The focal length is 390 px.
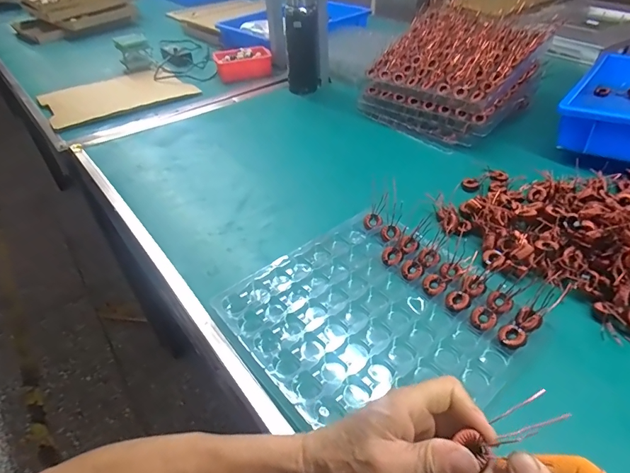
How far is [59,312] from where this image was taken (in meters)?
1.43

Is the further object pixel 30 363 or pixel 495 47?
pixel 30 363

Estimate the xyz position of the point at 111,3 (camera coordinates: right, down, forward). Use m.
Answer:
(-0.788, -0.903, 1.526)

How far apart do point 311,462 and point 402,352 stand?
0.18m

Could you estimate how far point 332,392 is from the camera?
1.261 ft

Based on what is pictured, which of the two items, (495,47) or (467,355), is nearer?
(467,355)

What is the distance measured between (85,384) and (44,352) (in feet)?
0.57

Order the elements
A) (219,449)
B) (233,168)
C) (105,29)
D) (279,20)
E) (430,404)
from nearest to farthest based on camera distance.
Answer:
(430,404), (219,449), (233,168), (279,20), (105,29)

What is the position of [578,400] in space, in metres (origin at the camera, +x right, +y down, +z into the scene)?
(0.256, 0.159, 0.382)

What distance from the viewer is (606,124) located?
62.2 cm

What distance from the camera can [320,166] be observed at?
80.7cm

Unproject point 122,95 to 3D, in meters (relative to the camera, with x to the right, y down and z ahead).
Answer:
(-0.512, -0.374, 1.049)

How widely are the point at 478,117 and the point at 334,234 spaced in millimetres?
382

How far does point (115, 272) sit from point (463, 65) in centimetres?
137.6

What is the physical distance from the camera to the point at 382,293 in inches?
19.11

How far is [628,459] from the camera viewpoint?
34.8cm

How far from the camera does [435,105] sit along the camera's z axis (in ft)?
2.52

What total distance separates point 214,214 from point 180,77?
2.180ft

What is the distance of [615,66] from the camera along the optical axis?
88.0 centimetres

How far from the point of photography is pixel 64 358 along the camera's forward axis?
1216 millimetres

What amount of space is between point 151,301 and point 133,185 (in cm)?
71.8

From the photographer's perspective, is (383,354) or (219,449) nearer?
(219,449)

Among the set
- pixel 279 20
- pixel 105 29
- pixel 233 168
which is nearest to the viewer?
pixel 233 168
